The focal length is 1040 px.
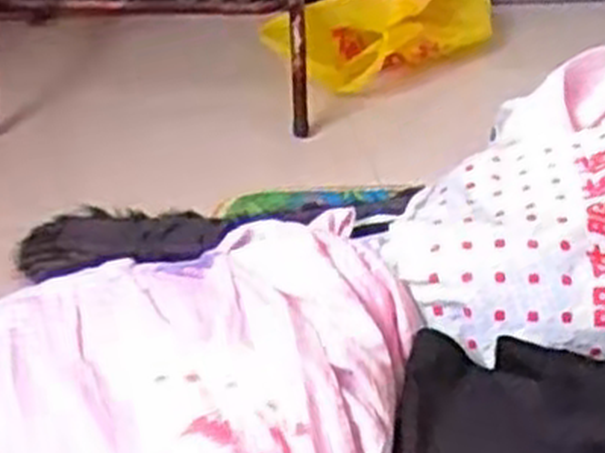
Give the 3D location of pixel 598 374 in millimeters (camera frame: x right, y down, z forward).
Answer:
(225, 114, 774)

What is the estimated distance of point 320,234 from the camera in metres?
0.835

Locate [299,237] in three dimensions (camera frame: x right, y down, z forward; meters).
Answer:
(-0.002, 0.009, 0.836)

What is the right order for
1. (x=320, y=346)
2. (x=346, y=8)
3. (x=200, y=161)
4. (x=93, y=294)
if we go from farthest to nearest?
(x=200, y=161) > (x=346, y=8) > (x=93, y=294) > (x=320, y=346)

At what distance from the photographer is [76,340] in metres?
0.751

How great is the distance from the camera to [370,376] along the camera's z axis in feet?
2.396

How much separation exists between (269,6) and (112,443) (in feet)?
2.453

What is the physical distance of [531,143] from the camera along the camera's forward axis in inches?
35.62

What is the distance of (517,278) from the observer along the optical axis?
0.787 metres

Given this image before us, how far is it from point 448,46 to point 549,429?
759 mm

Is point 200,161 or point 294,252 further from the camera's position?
point 200,161

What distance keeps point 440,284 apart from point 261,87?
676 mm

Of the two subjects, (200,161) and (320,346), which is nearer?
(320,346)

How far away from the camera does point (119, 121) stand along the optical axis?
1.410 m

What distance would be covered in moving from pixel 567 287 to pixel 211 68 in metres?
0.728

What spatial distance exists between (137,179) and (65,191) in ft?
0.350

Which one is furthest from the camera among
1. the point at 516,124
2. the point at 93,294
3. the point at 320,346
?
the point at 516,124

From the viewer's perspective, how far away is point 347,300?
0.782 m

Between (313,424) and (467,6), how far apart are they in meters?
0.948

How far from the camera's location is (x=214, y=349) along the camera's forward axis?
718 mm

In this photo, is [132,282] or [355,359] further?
[132,282]

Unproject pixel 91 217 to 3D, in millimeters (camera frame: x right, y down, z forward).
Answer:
(-208, -9, 1051)

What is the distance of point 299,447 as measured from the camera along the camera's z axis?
681mm
